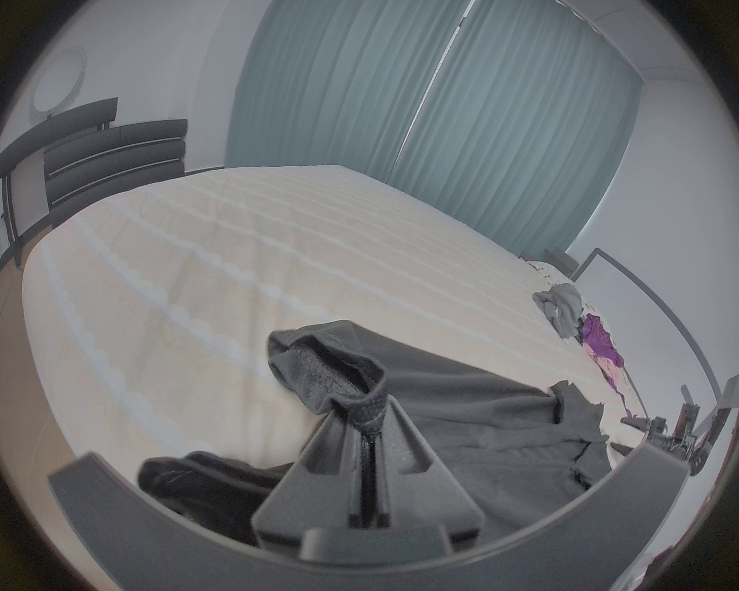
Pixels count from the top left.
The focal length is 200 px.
[request] Find the depth of the spot at pixel (243, 434). Measure in millimeters.
[reply] 97
[request] Quick one: depth of the spot at pixel (515, 391) (millimeters)?
[reply] 191
[request] Checking: how far is the spot at pixel (483, 345) from the spot at pixel (515, 391) (millimeters)?
[reply] 83
